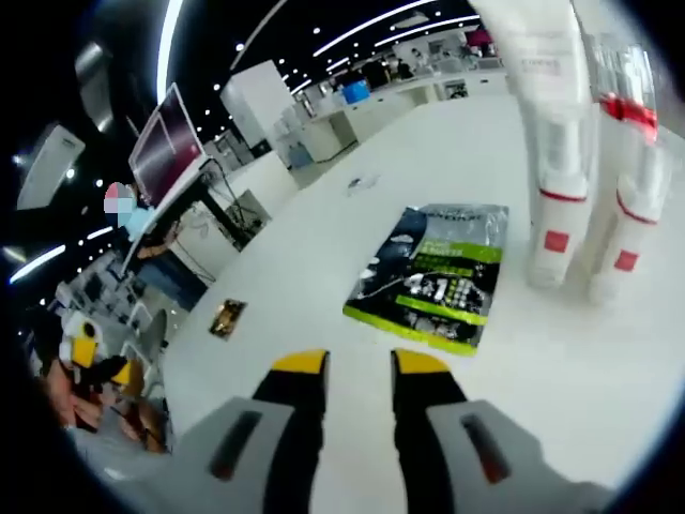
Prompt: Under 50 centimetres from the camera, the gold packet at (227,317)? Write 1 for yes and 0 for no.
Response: 1

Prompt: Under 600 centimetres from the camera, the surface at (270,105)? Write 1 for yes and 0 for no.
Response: 1

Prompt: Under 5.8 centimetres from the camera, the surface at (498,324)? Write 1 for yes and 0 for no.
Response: 0

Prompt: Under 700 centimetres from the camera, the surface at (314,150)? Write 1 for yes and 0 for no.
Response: 1

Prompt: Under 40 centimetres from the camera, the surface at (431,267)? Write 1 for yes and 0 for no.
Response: 1

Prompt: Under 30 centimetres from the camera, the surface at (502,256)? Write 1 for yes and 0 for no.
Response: 1

